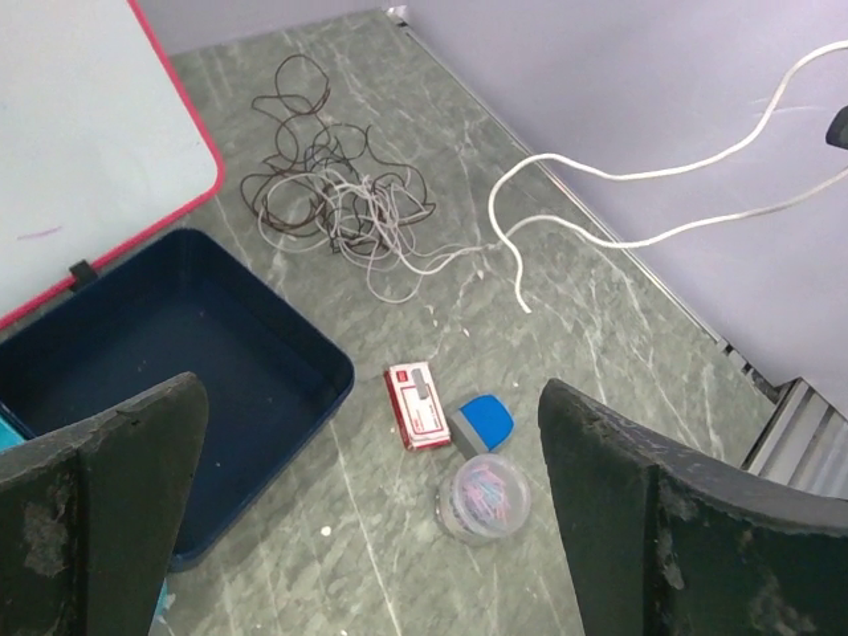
1. In terms of distance to the camera, which is greater: the whiteboard at pixel (25, 151) or the navy tray at pixel (178, 314)?
the navy tray
2. Check whether the red-and-white box at pixel (424, 429) measures more than 3 inches from side to side.
no
3. How far off is the red-and-white box at pixel (424, 429) from the navy tray at pixel (178, 314)?
8.7 inches
4. How long is the red-and-white box at pixel (424, 429) please?
2.8 inches
